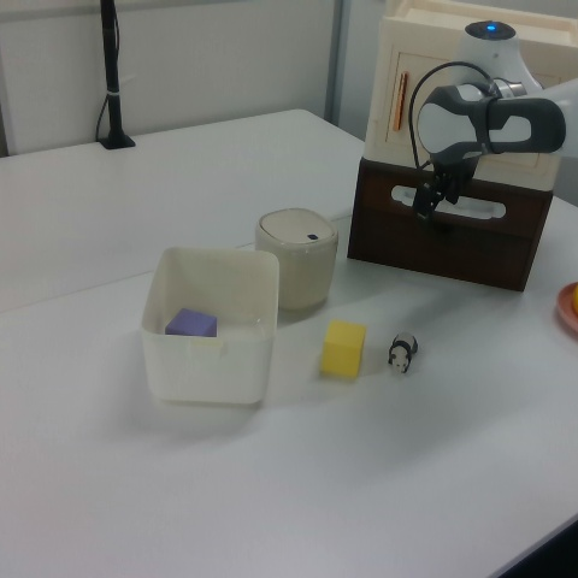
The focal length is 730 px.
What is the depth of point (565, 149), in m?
0.812
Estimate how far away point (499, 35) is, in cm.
98.5
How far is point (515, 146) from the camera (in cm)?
85.0
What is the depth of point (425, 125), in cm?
96.9
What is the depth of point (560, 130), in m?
0.800
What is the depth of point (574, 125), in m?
0.790
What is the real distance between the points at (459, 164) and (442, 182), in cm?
4.6
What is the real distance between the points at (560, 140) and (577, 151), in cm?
2.2
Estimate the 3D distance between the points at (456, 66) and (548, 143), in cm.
26.9
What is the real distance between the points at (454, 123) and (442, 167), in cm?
23.1
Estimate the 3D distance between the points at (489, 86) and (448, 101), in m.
0.073
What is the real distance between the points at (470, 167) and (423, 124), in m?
0.209
